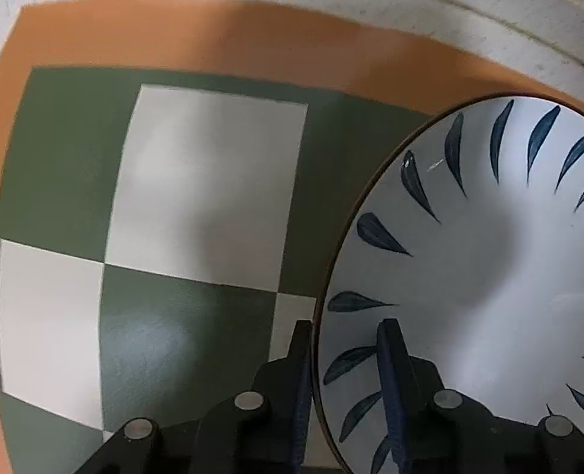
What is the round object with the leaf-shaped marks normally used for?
It is normally used for serving food.

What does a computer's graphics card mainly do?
It mainly produces the images shown on the screen.

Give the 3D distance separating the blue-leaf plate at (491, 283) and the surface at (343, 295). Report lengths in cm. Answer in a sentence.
In the real scene, the blue-leaf plate at (491, 283) and the surface at (343, 295) are separated by 6.8cm, point to point.

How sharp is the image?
Somewhat soft and blurry.

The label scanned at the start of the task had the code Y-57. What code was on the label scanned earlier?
The code on the label was Y-57.

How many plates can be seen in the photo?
There is one plate.

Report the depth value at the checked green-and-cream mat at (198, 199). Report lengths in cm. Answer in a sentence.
The range from the camera to the checked green-and-cream mat at (198, 199) is 14.1cm.

